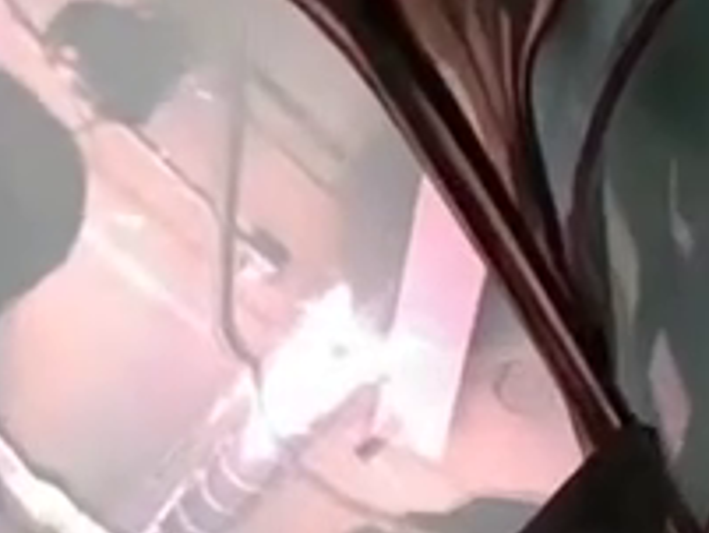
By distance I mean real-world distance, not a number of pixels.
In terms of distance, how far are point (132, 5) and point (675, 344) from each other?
0.072m

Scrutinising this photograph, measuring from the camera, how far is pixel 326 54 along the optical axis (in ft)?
0.420

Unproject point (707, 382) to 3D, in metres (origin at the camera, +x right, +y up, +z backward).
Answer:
(0.038, -0.013, -0.120)

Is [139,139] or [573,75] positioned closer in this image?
[573,75]

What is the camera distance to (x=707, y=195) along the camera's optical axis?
11.2 cm

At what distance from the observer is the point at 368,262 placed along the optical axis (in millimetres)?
138

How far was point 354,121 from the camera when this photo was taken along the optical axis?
13.0 cm

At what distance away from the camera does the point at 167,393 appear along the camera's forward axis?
163 mm

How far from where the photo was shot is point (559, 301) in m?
0.110

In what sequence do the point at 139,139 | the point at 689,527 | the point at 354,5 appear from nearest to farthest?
the point at 354,5, the point at 689,527, the point at 139,139

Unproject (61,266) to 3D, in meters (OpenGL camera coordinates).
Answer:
(-0.036, 0.000, -0.161)

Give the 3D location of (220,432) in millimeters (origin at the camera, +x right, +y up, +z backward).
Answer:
(-17, -22, -161)

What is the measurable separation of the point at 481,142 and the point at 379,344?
0.149 feet

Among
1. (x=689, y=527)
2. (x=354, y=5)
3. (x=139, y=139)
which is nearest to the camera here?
(x=354, y=5)

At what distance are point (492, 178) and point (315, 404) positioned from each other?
2.21 inches

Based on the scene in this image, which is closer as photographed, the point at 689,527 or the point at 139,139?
the point at 689,527

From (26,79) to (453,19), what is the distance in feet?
0.228

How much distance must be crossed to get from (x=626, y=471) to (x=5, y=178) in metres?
0.101

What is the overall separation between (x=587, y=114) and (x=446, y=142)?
0.019 meters

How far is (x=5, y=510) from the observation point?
0.623 feet

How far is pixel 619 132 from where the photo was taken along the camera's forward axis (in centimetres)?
11.3

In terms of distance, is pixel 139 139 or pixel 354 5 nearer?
pixel 354 5

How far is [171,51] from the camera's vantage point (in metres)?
0.138
